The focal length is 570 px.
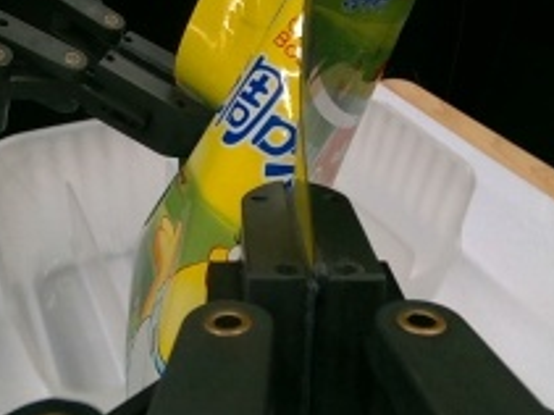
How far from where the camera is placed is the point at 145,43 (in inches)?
7.51

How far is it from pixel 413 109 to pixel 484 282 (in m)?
0.23

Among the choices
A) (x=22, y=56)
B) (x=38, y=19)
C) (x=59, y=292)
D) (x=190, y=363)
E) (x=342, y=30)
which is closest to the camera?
(x=190, y=363)

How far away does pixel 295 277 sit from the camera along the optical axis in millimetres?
79

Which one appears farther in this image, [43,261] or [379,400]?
[43,261]

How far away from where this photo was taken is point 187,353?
0.212 ft

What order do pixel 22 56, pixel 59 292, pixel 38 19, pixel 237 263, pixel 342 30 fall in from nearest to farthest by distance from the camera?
1. pixel 237 263
2. pixel 342 30
3. pixel 22 56
4. pixel 38 19
5. pixel 59 292

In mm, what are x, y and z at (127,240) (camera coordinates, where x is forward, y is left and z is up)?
(366, 97, -21)

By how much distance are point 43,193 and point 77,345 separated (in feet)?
0.29

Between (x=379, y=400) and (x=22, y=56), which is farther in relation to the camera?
(x=22, y=56)

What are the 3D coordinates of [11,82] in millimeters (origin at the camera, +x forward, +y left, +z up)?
(165, 80, 37)

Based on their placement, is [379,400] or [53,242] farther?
[53,242]

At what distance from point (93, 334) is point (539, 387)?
0.24 metres

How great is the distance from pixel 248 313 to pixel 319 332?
14mm

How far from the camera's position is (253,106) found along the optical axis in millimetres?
128

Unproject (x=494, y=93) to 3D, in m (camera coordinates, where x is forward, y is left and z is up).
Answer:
(1.554, -0.582, 0.307)

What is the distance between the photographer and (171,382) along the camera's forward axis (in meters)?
0.06

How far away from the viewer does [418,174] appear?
349 mm

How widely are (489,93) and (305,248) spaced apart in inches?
63.23

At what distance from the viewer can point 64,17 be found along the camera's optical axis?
189mm

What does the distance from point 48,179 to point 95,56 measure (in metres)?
0.15

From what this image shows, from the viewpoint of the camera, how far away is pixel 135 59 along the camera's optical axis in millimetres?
187

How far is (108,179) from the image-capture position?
34.2 centimetres
